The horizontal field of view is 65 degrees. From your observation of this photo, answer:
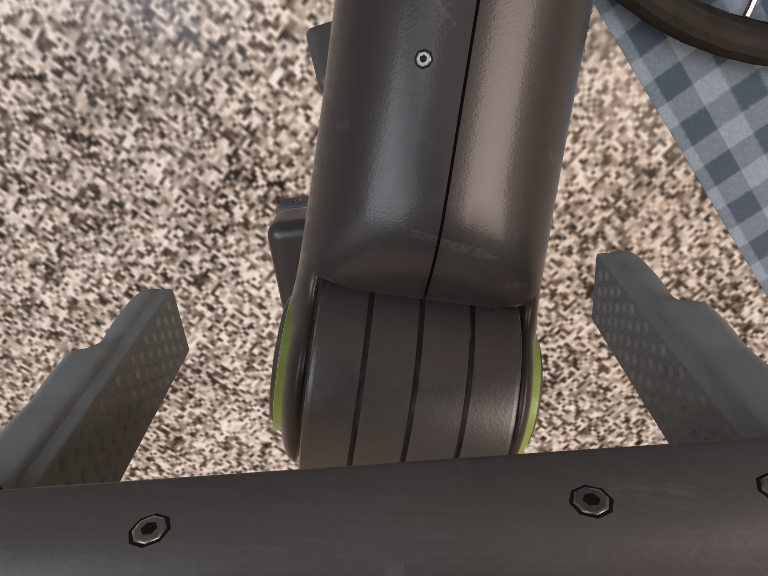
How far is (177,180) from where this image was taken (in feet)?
1.93

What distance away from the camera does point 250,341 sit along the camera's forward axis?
0.67 metres

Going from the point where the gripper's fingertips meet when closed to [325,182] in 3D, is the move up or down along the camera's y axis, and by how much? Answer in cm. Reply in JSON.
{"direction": "up", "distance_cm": 3.1}

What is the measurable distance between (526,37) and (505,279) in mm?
56

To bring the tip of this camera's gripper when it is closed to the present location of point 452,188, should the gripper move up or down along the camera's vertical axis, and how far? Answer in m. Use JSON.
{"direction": "up", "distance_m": 0.027}

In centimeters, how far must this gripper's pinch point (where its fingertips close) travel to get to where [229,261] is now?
48.9

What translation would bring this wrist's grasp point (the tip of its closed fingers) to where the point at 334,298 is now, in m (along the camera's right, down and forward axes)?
(-0.013, -0.001, -0.007)

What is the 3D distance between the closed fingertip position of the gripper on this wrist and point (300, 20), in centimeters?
43.6

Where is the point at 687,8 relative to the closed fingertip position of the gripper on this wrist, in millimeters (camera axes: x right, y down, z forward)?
(242, -227, 321)

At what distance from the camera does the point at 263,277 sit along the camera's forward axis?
63.3 cm

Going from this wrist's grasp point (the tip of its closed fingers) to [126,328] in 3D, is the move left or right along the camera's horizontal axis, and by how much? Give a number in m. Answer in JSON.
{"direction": "left", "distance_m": 0.061}

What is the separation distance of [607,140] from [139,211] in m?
0.46

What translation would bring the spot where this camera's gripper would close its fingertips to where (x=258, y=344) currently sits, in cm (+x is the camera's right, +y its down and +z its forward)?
(-13.8, 5.8, 50.5)

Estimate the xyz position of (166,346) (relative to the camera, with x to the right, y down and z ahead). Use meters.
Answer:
(-0.055, 0.015, 0.154)

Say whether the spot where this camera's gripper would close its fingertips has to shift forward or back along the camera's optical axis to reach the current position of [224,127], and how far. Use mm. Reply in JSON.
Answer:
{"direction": "forward", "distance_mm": 401}

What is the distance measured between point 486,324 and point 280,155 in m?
0.46

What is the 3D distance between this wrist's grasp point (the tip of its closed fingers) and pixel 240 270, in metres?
0.49

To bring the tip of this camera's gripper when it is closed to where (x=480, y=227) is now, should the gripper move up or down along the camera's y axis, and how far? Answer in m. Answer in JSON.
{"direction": "up", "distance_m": 0.018}

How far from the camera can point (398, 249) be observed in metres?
0.15

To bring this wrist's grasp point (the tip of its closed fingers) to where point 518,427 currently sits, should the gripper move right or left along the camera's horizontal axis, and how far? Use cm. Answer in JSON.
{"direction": "right", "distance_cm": 3.5}
